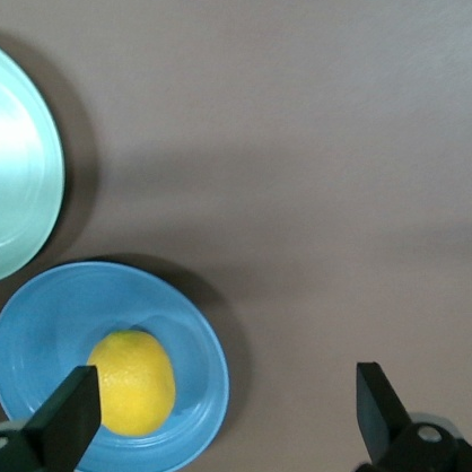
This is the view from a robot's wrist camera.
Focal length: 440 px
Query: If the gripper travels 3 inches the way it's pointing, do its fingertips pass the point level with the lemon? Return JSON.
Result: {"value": false}
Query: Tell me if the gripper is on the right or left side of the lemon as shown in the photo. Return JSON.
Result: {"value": "right"}
